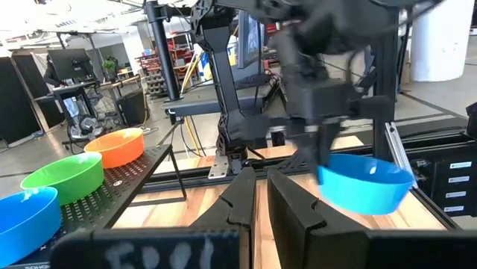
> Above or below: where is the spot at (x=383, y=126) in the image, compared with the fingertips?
above
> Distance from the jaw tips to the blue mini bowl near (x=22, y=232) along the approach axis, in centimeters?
approximately 11.6 centimeters
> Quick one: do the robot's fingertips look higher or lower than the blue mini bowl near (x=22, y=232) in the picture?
higher
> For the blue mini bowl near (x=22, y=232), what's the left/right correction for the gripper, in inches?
left by 9.9 inches
